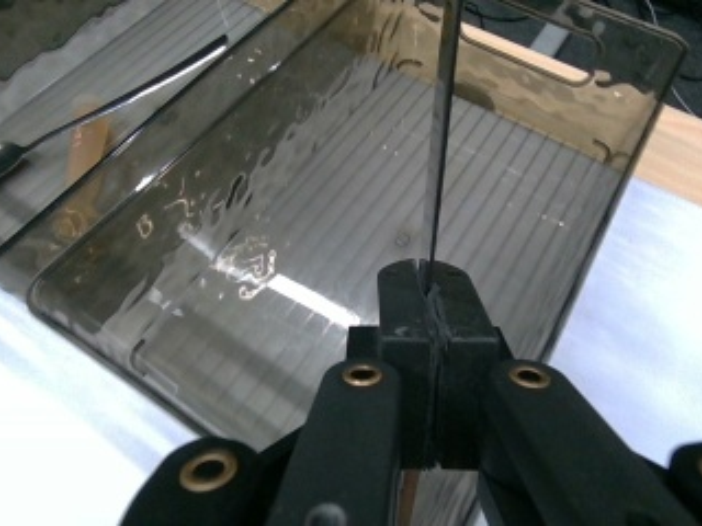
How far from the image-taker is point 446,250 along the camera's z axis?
0.252m

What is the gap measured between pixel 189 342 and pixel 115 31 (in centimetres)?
23.6

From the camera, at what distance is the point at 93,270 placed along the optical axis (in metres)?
0.179

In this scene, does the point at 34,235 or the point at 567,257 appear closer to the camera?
the point at 34,235

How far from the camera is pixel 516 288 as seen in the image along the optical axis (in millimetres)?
241

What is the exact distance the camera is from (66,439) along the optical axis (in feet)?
0.691

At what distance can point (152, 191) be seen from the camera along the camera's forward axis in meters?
0.189

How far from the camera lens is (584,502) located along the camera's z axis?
50 millimetres

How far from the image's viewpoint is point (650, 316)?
0.233 m

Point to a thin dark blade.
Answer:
(437, 154)

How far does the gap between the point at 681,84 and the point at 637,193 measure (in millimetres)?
1380

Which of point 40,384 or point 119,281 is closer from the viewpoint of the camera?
point 119,281

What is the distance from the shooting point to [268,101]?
0.721 feet

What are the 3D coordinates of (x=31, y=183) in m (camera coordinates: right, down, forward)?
(-0.179, -0.045, 0.274)

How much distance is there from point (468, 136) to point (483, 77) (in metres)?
0.041

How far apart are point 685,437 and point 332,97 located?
0.241 m

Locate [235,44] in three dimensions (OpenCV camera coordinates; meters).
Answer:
(-0.052, -0.098, 0.216)

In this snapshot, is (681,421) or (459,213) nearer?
(681,421)
